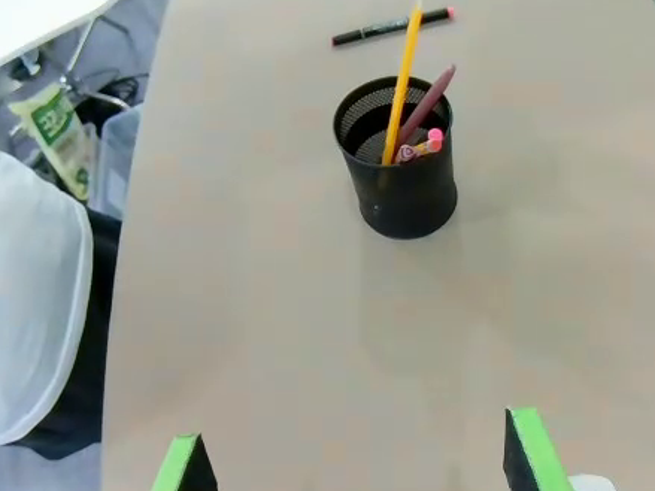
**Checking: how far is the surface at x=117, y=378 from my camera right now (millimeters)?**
The surface at x=117, y=378 sits about 438 mm away.

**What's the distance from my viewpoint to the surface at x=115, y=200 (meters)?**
That's 1.687 m.

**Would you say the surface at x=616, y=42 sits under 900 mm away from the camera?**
Yes

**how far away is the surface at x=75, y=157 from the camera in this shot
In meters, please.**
About 1.692 m.

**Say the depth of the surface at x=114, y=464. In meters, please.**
I'd say 0.401 m.

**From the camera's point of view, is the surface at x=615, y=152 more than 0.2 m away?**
Yes

